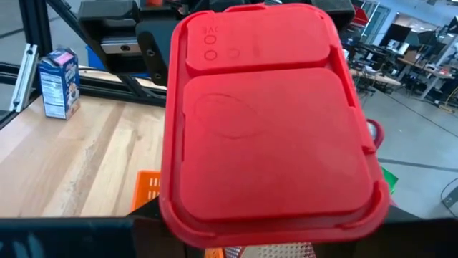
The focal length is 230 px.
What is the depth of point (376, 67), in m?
2.80
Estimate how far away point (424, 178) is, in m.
2.43
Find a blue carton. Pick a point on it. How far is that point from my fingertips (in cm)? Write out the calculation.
Where the fingertips would meet: pixel (252, 170), depth: about 10.9 cm
Blue carton: pixel (59, 82), depth: about 43.8 cm
Ahead = object depth - fingertip depth = 43.8 - 10.9 = 32.9 cm
Right of the fingertips: about -33.5 cm
Down from the fingertips: about -11.2 cm
Total distance = sqrt(ahead^2 + right^2 + down^2) = sqrt(32.9^2 + (-33.5)^2 + (-11.2)^2) = 48.3 cm
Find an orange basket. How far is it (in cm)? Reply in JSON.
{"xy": [148, 190], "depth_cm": 36.6}
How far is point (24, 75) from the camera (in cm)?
48.5
